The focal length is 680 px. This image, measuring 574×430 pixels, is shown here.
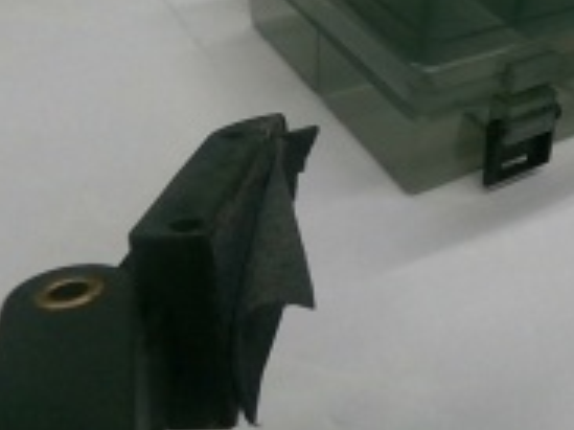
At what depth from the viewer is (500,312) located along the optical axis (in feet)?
0.608

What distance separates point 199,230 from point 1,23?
10.03 inches

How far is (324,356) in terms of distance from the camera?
178 millimetres

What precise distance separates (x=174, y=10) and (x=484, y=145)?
6.28 inches

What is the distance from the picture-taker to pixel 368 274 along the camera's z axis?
197 mm

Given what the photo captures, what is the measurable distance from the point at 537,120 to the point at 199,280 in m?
0.159

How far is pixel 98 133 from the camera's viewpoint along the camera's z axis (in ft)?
0.815

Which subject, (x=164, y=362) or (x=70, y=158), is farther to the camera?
(x=70, y=158)

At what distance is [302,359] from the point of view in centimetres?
17.8

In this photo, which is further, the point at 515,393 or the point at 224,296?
the point at 515,393

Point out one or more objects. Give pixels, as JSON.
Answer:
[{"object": "box", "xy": [512, 4]}]

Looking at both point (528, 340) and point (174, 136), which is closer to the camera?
point (528, 340)

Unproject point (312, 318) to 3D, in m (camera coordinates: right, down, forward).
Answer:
(0.007, 0.028, 0.187)

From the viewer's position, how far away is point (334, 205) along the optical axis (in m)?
0.219

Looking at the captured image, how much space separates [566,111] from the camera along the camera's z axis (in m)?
0.226

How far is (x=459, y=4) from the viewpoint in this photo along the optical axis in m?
0.234

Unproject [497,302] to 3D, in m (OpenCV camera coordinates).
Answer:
(0.060, 0.025, 0.188)

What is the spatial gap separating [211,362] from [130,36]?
23.5cm
